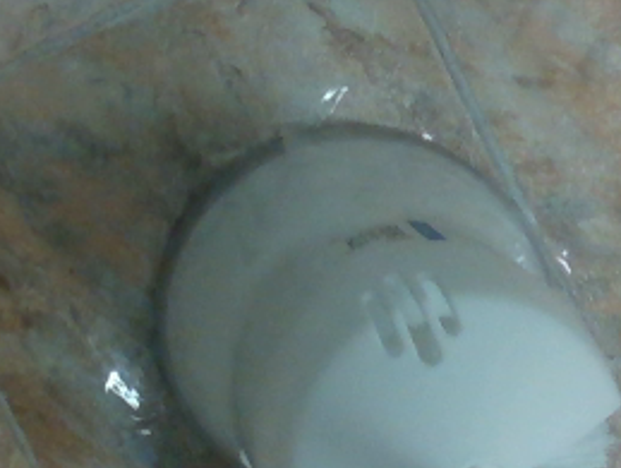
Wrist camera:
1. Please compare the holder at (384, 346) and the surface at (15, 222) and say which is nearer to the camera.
the holder at (384, 346)
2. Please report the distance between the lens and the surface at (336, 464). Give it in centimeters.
34.7 cm
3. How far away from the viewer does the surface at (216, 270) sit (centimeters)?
47.0 cm
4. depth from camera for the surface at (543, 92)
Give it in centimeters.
51.4 cm
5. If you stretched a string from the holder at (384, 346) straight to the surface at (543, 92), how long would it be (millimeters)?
192 mm
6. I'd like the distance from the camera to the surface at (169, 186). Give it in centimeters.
50.6 cm
